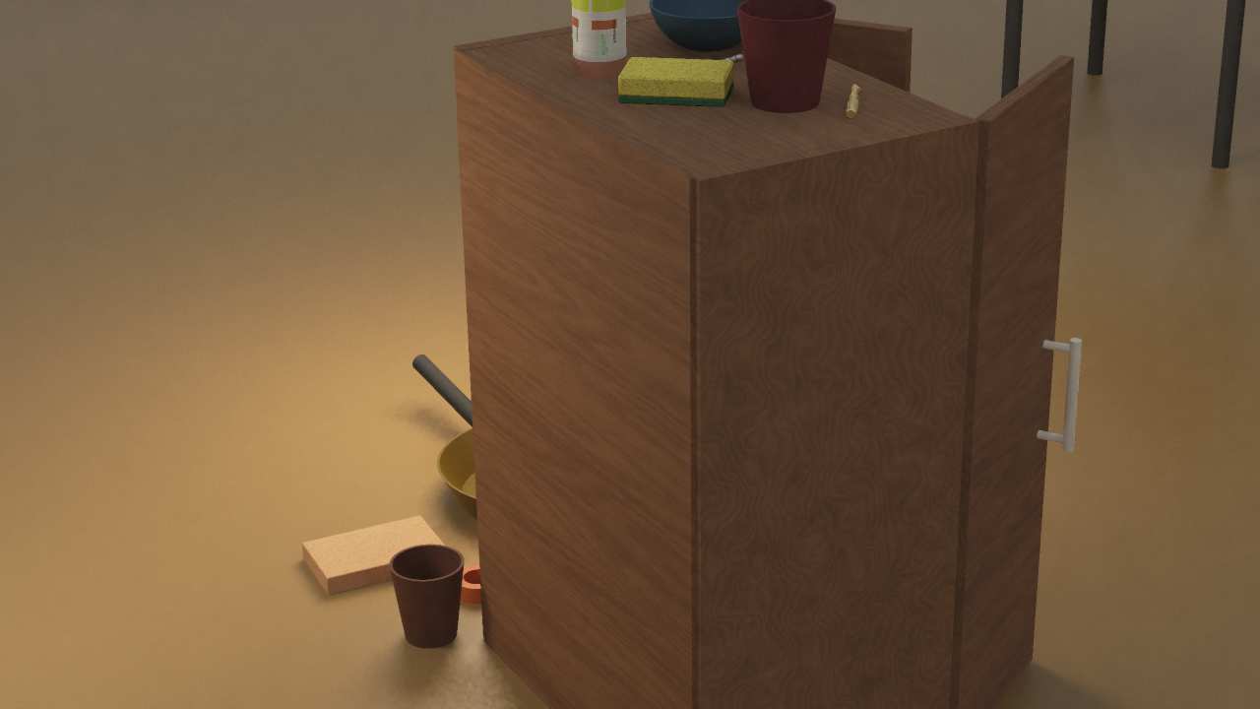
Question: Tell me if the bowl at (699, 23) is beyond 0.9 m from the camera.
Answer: yes

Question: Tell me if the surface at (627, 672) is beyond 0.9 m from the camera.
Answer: yes

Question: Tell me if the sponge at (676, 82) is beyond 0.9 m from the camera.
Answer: yes

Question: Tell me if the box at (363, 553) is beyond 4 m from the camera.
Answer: no

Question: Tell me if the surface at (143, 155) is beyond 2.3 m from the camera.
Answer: yes

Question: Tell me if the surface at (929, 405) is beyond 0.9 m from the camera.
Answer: yes

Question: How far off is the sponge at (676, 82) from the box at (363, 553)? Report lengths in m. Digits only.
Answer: 0.8

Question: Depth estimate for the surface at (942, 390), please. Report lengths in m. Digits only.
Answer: 1.9

